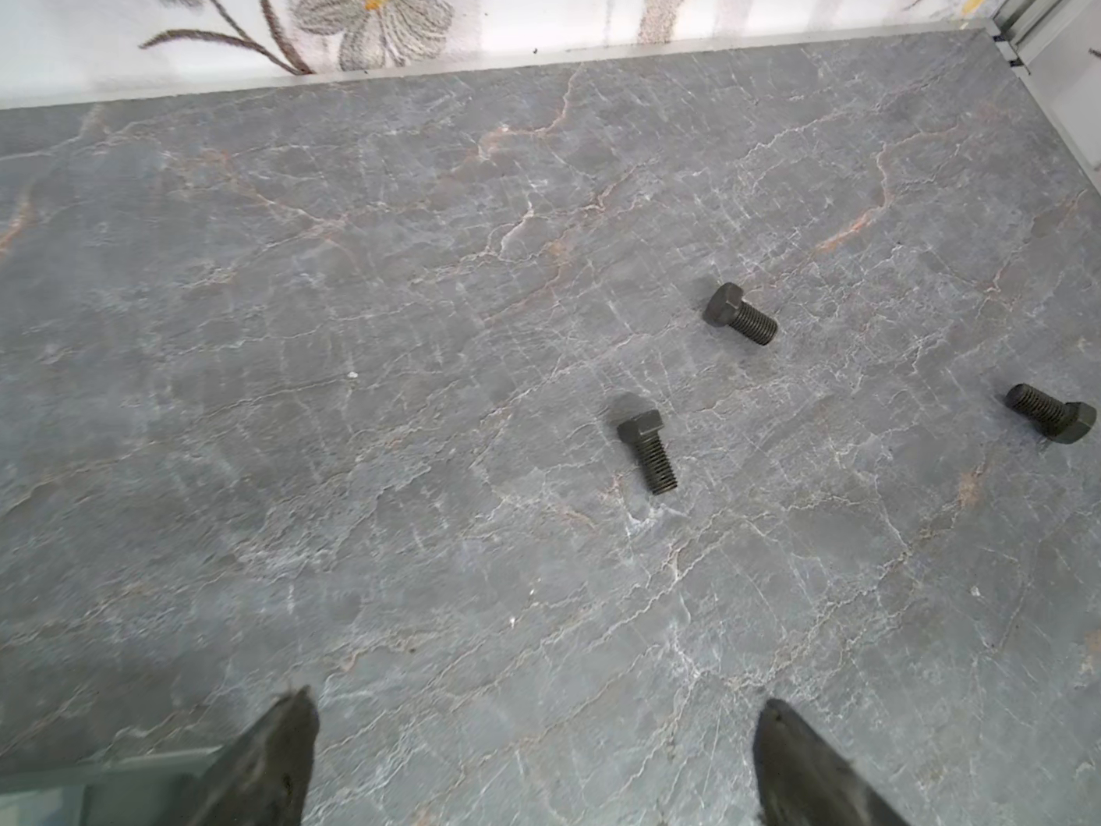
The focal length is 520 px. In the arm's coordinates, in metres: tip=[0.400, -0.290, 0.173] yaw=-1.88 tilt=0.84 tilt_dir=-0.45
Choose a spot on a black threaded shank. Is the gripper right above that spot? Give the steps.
Black threaded shank: at (650, 449)
Spot straight below the gripper: (474, 668)
Gap right in the image ~ 0.088 m
Gap up in the image ~ 0.099 m
Image right, in the arm's axes = (cos(yaw), sin(yaw)) = (cos(-1.88), sin(-1.88)) = (-0.304, -0.953)
Image up, in the arm's axes = (-sin(yaw), cos(yaw)) = (0.953, -0.304)
Move = gap right * image right + gap up * image up = 0.088 * (-0.304, -0.953) + 0.099 * (0.953, -0.304) = (0.068, -0.114) m
New position = tip + move = (0.400, -0.290) + (0.068, -0.114) = (0.468, -0.404) m
Length of the move = sqrt(0.068**2 + (-0.114)**2) = 0.133 m
Lined up (within 0.02 m)? 0.133 >= 0.02, so no
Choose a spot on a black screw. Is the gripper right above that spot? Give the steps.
Black screw: at (1066, 420)
Spot straight below the gripper: (474, 668)
Gap right in the image ~ 0.355 m
Gap up in the image ~ 0.126 m
Image right, in the arm's axes = (cos(yaw), sin(yaw)) = (cos(-1.88), sin(-1.88)) = (-0.304, -0.953)
Image up, in the arm's axes = (-sin(yaw), cos(yaw)) = (0.953, -0.304)
Move = gap right * image right + gap up * image up = 0.355 * (-0.304, -0.953) + 0.126 * (0.953, -0.304) = (0.012, -0.377) m
New position = tip + move = (0.400, -0.290) + (0.012, -0.377) = (0.412, -0.667) m
Length of the move = sqrt(0.012**2 + (-0.377)**2) = 0.377 m
Lined up (within 0.02 m)? 0.377 >= 0.02, so no
